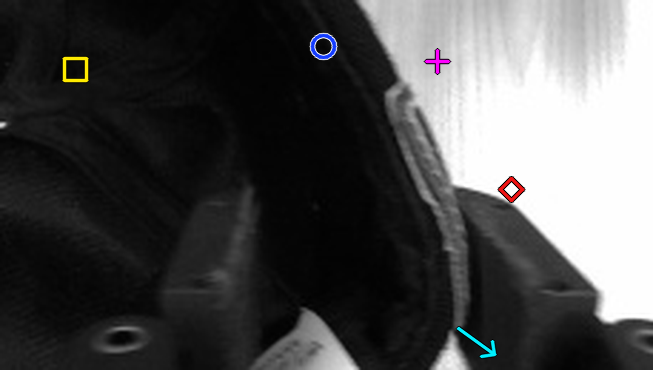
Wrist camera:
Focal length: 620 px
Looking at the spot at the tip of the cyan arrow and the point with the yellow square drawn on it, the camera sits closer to the spot at the tip of the cyan arrow.
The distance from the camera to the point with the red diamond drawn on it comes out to 160 millimetres.
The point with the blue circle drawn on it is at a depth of 78 millimetres.
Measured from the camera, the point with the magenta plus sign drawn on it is 172 millimetres away.
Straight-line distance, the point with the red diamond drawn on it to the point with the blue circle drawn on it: 97 millimetres.
